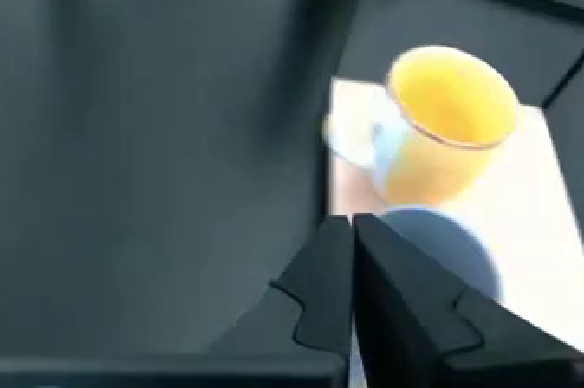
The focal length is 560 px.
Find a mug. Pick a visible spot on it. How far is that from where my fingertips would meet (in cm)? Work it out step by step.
Where the fingertips would meet: pixel (346, 236), depth ≈ 10.9 cm
Mug: pixel (447, 115), depth ≈ 38.7 cm
Ahead = object depth - fingertip depth = 38.7 - 10.9 = 27.8 cm
Right of the fingertips ≈ 9.7 cm
Down from the fingertips ≈ -3.6 cm
Distance = sqrt(ahead^2 + right^2 + down^2) = sqrt(27.8^2 + 9.7^2 + (-3.6)^2) = 29.7 cm
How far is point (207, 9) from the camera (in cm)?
59.1
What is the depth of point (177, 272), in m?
0.414
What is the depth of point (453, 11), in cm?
66.3
